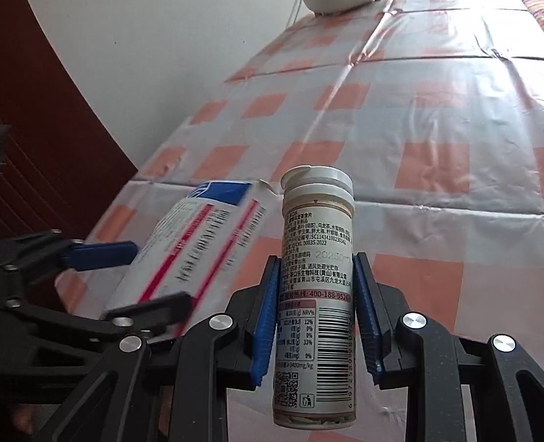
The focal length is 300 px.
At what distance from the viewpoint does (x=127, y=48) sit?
1.773 feet

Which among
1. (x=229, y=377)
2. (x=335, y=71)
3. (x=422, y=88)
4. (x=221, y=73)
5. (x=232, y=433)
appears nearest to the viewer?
(x=229, y=377)

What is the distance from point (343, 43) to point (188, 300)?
46.5 centimetres

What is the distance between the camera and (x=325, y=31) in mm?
516

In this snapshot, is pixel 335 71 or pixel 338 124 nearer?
pixel 338 124

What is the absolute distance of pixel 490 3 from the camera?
14.28 inches

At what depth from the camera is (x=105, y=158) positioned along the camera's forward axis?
1.398ft

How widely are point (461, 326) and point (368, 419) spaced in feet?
0.227

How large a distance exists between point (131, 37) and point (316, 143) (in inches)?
22.09

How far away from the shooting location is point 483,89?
229mm

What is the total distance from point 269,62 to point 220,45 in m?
0.355

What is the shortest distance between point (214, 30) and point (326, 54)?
0.462 m

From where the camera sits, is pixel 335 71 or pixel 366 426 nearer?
pixel 366 426

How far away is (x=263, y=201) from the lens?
7.96 inches

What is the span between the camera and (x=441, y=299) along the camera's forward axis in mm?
145

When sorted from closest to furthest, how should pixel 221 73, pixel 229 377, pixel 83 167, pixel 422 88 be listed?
1. pixel 229 377
2. pixel 422 88
3. pixel 83 167
4. pixel 221 73

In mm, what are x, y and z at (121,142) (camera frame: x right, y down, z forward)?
(-341, -163, 594)

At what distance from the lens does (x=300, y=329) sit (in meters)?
0.097

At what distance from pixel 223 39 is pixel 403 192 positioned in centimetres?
76.9

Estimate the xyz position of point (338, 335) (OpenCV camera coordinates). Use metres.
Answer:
(0.021, 0.039, 0.094)

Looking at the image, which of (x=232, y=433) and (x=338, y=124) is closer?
(x=232, y=433)

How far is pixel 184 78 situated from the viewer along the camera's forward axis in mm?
684

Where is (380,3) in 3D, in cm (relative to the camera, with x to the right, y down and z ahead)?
(24.2, -51.6, 54.2)
